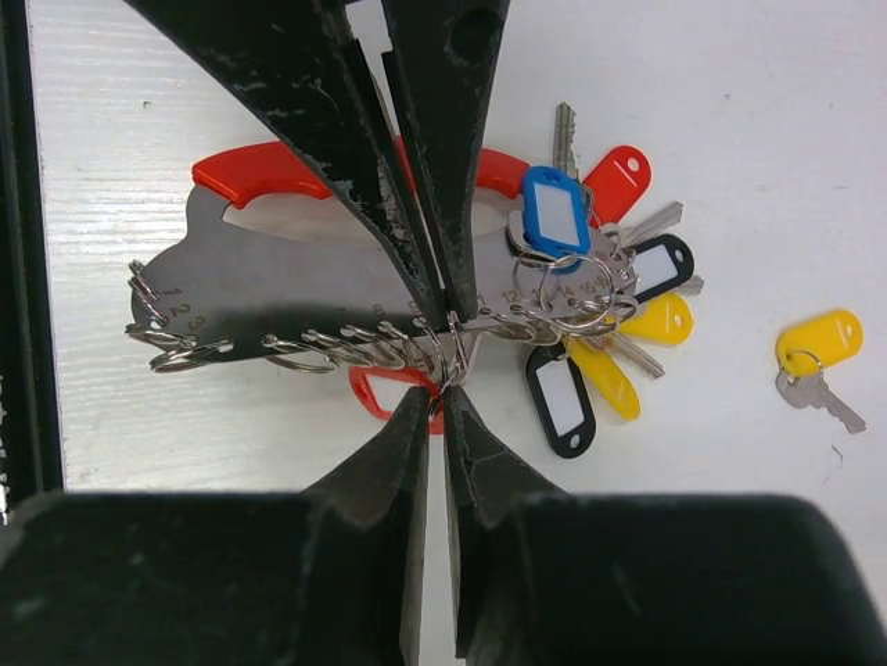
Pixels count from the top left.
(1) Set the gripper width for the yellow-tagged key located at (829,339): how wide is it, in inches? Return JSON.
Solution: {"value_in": 0.8}
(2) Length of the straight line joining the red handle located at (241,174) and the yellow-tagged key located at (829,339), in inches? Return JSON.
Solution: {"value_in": 9.8}
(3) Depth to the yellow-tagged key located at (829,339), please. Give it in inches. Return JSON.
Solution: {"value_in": 9.3}
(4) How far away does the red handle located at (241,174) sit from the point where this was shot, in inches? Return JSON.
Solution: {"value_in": 6.6}
